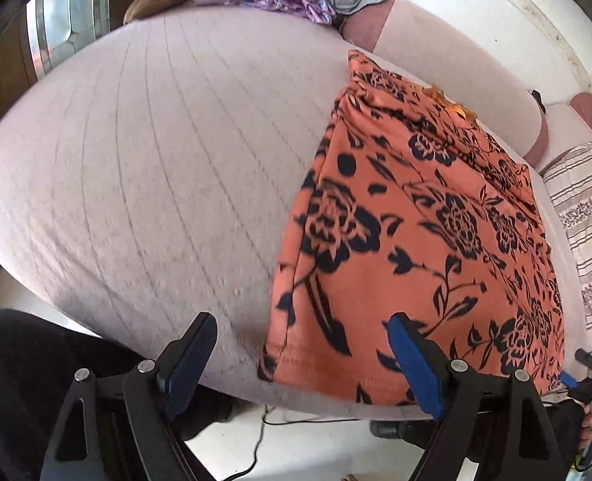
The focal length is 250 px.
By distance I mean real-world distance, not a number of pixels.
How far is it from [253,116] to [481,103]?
0.716m

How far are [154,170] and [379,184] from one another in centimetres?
16.9

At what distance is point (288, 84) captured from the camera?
24.6cm

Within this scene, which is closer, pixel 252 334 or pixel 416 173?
pixel 252 334

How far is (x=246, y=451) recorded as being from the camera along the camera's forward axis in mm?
459

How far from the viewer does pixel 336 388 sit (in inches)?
4.48

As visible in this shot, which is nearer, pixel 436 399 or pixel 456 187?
pixel 436 399

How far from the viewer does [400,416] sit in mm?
123

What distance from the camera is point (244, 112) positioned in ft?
0.663

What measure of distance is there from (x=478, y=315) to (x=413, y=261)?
0.255 ft

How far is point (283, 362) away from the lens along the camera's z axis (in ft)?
0.368

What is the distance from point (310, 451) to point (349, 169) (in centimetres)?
70.5

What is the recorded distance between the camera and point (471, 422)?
0.130 feet

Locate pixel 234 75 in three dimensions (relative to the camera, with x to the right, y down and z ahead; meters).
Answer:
(-0.071, -0.190, 0.232)

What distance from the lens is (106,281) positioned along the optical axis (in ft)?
0.370

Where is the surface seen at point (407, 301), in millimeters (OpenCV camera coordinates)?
(71, 39, 143)

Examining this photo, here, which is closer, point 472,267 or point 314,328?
point 314,328

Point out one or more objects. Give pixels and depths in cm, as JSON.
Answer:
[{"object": "white floor", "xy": [265, 448], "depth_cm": 47.5}]
